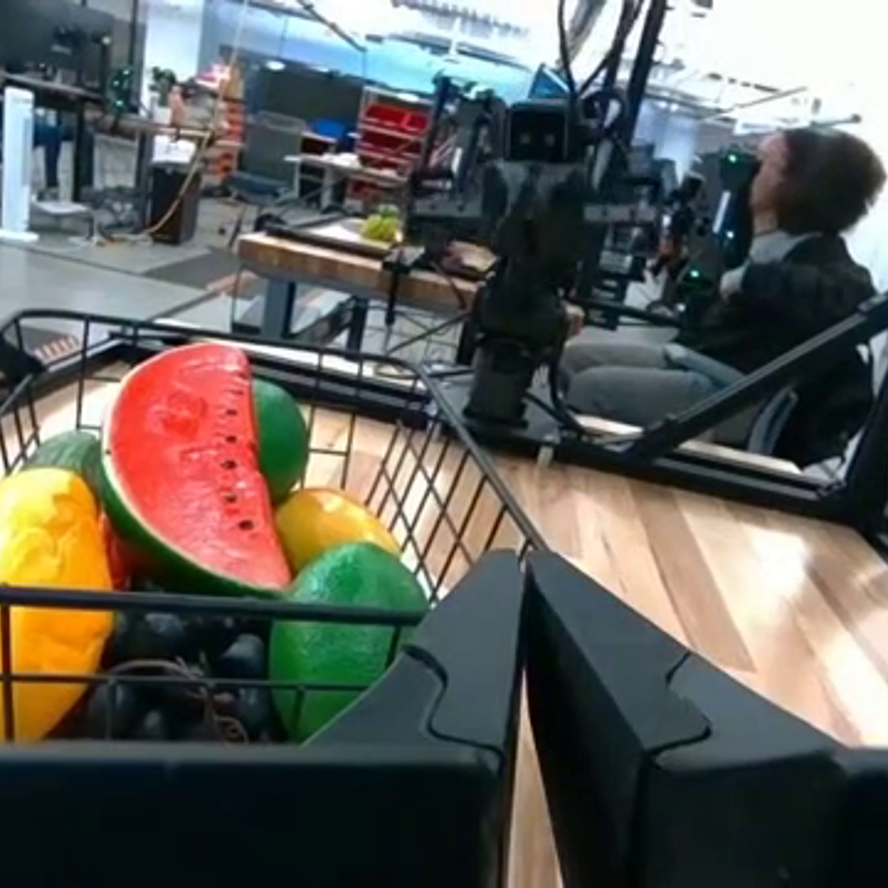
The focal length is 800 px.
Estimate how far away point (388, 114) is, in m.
5.05
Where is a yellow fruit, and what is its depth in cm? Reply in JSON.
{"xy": [321, 519], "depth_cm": 37.0}
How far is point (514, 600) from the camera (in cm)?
8.7
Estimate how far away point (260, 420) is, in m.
0.38
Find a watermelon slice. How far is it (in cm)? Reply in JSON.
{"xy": [191, 551], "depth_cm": 29.2}
